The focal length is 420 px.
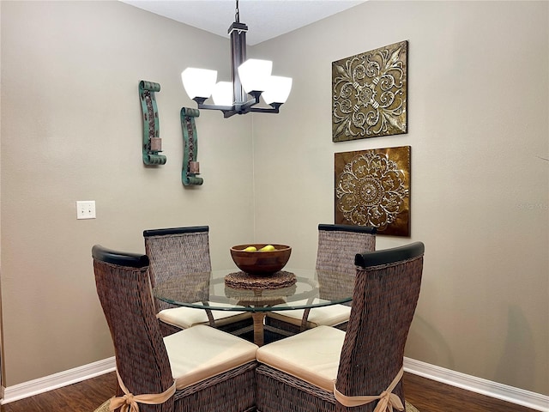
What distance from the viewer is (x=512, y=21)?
2.36m

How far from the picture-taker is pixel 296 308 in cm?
171

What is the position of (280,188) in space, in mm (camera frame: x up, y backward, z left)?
(156, -3715, -49)

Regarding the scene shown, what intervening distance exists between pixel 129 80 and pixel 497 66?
2.43 meters

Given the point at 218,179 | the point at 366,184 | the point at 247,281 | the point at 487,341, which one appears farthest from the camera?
the point at 218,179

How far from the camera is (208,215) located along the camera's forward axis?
3.60 metres

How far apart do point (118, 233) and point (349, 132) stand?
184 centimetres

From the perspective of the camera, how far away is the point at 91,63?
112 inches

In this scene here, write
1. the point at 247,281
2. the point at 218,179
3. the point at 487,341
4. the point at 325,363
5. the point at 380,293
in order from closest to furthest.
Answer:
1. the point at 380,293
2. the point at 325,363
3. the point at 247,281
4. the point at 487,341
5. the point at 218,179

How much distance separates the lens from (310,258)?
3521mm

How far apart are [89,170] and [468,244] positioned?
250cm

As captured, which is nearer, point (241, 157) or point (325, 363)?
point (325, 363)

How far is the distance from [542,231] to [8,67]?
321 centimetres

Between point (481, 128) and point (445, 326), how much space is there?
1.26m

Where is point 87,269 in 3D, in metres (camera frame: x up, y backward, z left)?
(-0.43, -2.84, 1.27)

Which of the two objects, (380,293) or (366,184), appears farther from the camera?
(366,184)

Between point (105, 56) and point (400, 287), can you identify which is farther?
point (105, 56)

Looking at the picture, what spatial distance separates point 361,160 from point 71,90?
2.04 metres

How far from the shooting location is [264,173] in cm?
386

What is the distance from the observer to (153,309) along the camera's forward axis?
1528 millimetres

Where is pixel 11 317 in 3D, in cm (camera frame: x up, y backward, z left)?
(-67, -253, 158)

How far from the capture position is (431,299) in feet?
9.05

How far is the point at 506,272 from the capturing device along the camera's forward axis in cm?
243
